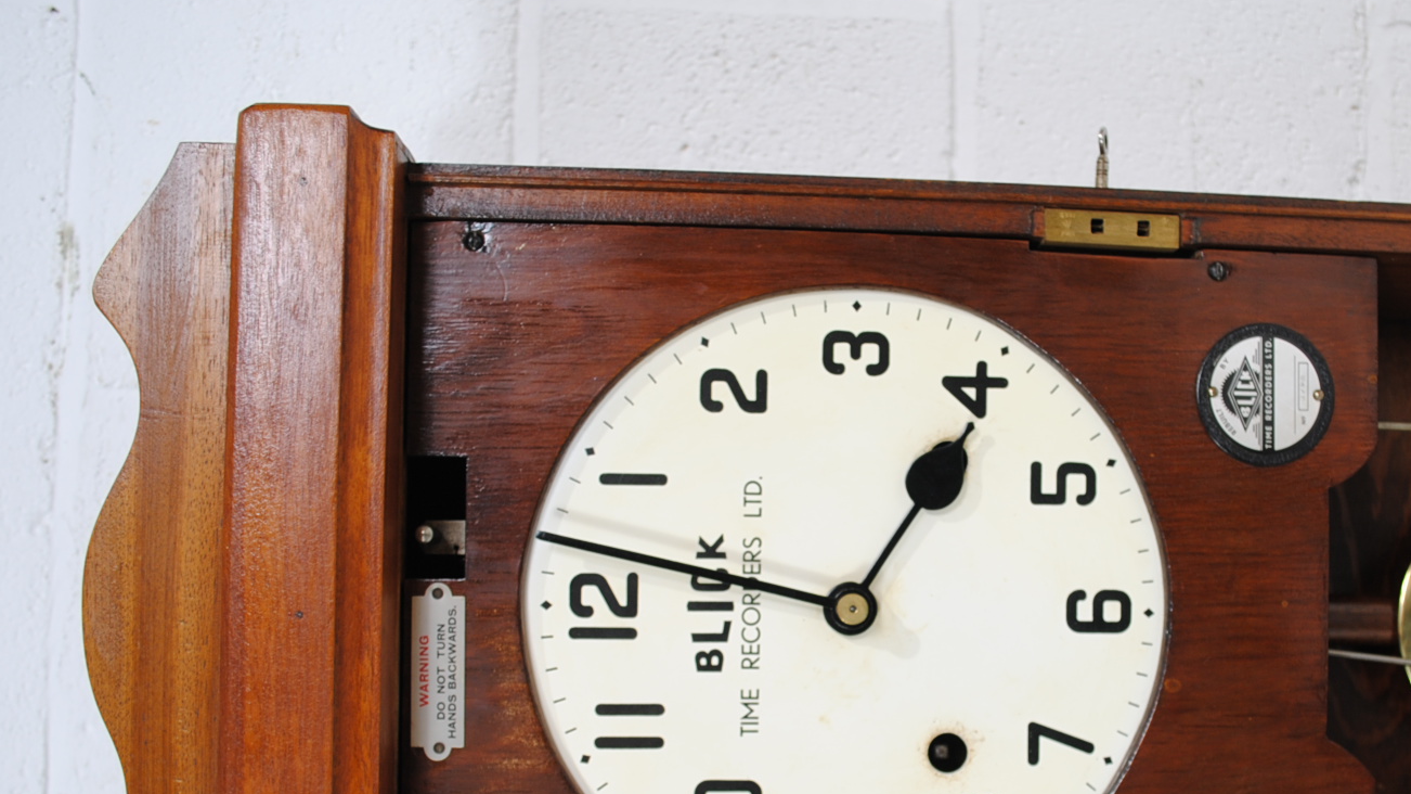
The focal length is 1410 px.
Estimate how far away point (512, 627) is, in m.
0.534
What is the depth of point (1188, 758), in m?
0.555
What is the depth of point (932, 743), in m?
0.546
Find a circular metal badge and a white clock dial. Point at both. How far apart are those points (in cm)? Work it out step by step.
Circular metal badge: at (1265, 395), depth ~ 55.6 cm
White clock dial: at (843, 622), depth ~ 53.4 cm
Difference across the image ~ 18.8 cm
Depth difference = 55.6 - 53.4 = 2.2 cm
Distance = sqrt(difference across the image**2 + depth difference**2) = sqrt(18.8**2 + 2.2**2) = 18.9 cm
